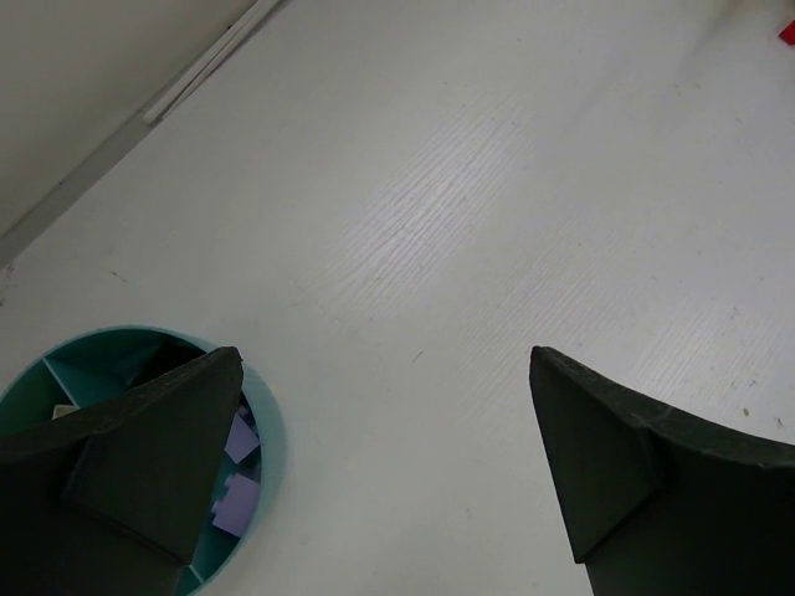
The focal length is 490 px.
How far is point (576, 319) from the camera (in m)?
0.37
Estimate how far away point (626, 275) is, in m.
0.38
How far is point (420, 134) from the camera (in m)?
0.39
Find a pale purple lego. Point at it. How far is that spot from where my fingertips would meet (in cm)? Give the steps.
Where the fingertips would meet: at (381, 358), depth ≈ 14.9 cm
Pale purple lego: at (232, 512), depth ≈ 28.1 cm
Forward = object depth − fingertip depth = 28.1 − 14.9 = 13.2 cm
Right of the fingertips ≈ -9.2 cm
Down from the fingertips ≈ 10.4 cm
Straight-line distance = √(forward² + right² + down²) = √(13.2² + (-9.2)² + 10.4²) = 19.2 cm
